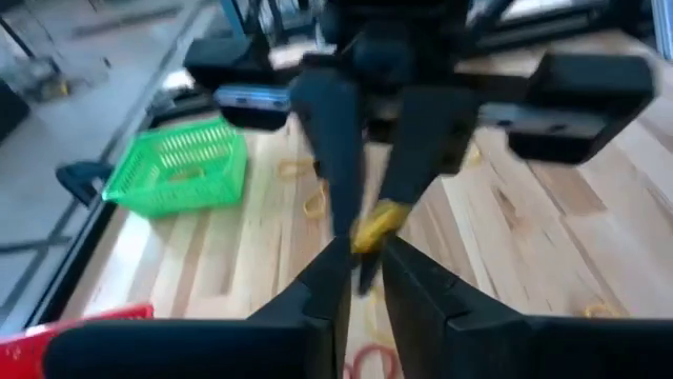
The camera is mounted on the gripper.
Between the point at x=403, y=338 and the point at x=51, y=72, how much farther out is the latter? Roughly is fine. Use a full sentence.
Seen from the camera, the point at x=51, y=72 lies further off than the point at x=403, y=338 by about 126 inches.
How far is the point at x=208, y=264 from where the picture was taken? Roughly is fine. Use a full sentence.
From the lens, the point at x=208, y=264 is about 14 inches away.
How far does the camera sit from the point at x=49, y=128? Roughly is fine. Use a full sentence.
In this image, the depth of the point at x=49, y=128 is roughly 105 inches.
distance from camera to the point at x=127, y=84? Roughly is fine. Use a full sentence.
From the viewpoint of this photo, the point at x=127, y=84 is 116 inches away.
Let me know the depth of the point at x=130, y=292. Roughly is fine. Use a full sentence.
The estimated depth of the point at x=130, y=292 from the camera is 14 inches.
